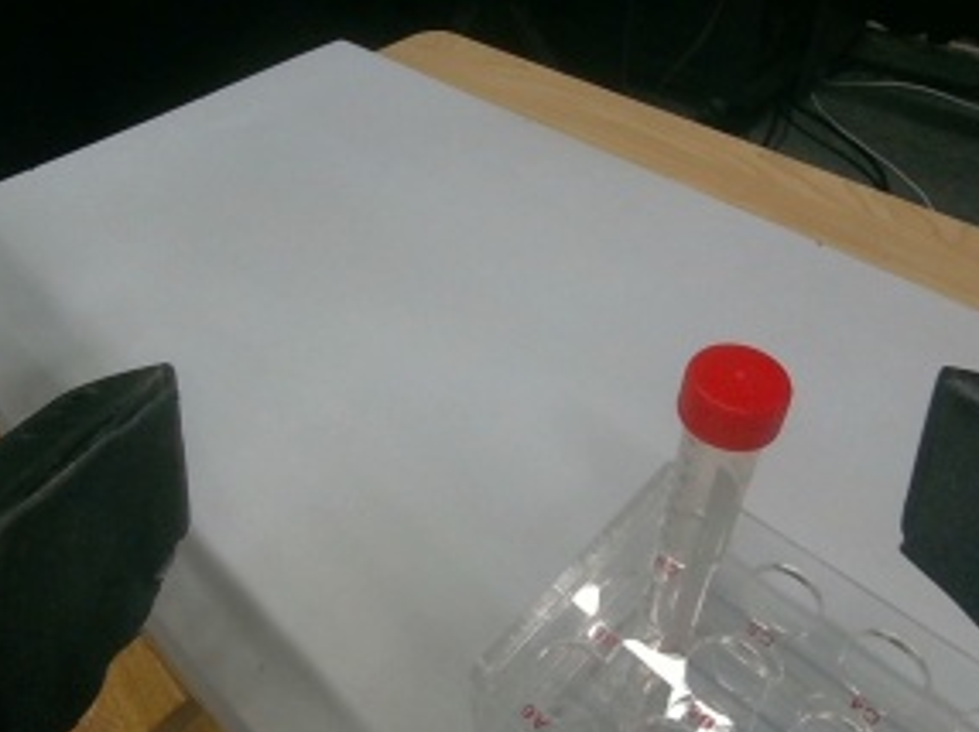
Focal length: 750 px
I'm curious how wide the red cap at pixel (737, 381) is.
Measured across, the red cap at pixel (737, 381) comes to 2.0 cm.
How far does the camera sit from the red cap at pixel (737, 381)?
The photo places the red cap at pixel (737, 381) at a depth of 14.6 cm.
